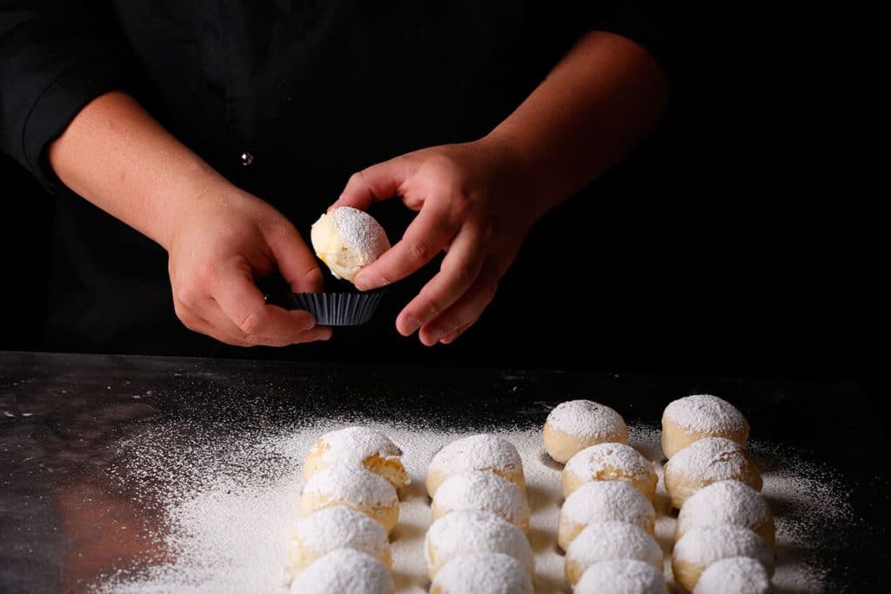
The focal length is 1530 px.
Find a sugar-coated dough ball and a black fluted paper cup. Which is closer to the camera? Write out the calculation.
Sugar-coated dough ball: at (474, 539), depth ≈ 64.3 cm
Black fluted paper cup: at (340, 306), depth ≈ 75.0 cm
Comparison: 64.3 < 75.0
Answer: sugar-coated dough ball
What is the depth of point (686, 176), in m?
1.03
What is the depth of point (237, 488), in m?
0.71
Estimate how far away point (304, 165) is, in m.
0.85
